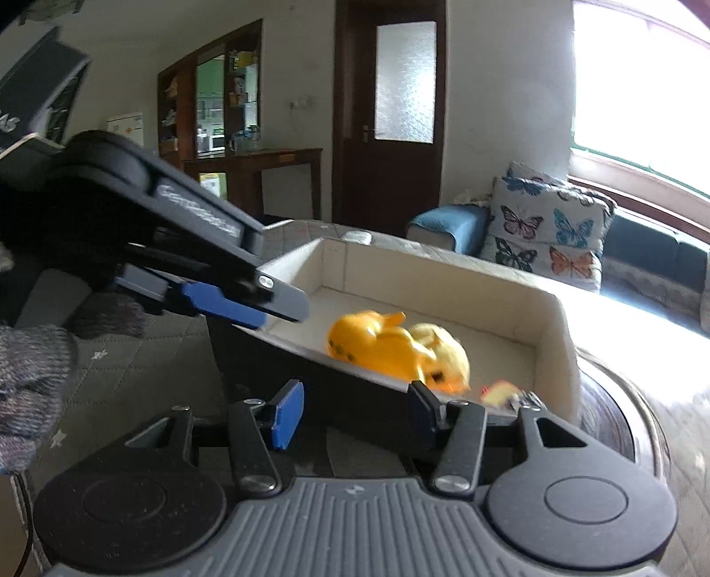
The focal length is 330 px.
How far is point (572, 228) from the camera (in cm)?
125.2
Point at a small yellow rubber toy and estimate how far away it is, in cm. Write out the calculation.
Position in the image: (368, 339)
Endpoints: (334, 324), (435, 357)
Size in the image = √((435 − 334)² + (357 − 324)²) = 106 px
Actual size ≈ 7.0 cm
Distance = focal length × actual size / size in the image = 330 × 7.0 / 106 = 21.8 cm
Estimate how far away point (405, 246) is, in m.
0.607
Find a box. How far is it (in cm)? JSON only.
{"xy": [509, 325], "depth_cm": 33.0}
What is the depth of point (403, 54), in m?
1.825
